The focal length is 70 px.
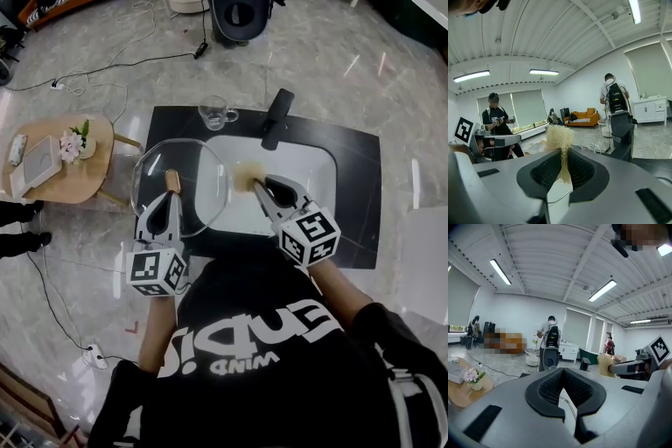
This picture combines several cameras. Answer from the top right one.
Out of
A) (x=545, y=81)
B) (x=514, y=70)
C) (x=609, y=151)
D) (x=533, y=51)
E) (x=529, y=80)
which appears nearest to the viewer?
(x=609, y=151)

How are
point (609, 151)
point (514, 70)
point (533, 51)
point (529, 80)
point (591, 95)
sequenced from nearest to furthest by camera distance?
point (609, 151) < point (533, 51) < point (514, 70) < point (591, 95) < point (529, 80)

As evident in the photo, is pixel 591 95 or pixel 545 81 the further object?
pixel 545 81

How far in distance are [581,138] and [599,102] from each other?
1.68m

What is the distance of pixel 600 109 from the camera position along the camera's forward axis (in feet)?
8.99

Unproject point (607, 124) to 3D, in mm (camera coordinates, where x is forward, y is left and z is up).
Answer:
(1553, -1175, -316)

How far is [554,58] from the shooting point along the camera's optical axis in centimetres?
216.6

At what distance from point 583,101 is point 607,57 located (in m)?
2.17

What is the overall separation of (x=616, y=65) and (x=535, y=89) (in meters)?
4.01

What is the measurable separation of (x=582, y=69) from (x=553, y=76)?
157.4cm

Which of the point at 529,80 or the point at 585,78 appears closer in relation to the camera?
the point at 585,78

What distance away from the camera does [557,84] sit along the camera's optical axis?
14.493ft

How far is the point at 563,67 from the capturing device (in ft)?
8.74

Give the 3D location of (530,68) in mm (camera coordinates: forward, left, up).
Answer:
(2494, 1166, 1703)

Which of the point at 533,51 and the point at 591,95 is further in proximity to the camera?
the point at 591,95

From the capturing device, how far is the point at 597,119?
106.71 inches

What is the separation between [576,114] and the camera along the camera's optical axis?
3547mm

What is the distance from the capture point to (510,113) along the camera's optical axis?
325.1 cm

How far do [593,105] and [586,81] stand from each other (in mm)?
1148

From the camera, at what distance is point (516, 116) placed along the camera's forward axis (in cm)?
343.2

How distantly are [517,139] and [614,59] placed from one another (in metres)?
3.32

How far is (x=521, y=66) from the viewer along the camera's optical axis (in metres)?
2.22

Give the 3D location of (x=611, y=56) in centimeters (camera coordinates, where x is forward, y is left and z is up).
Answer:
(187.6, -185.8, 209.6)
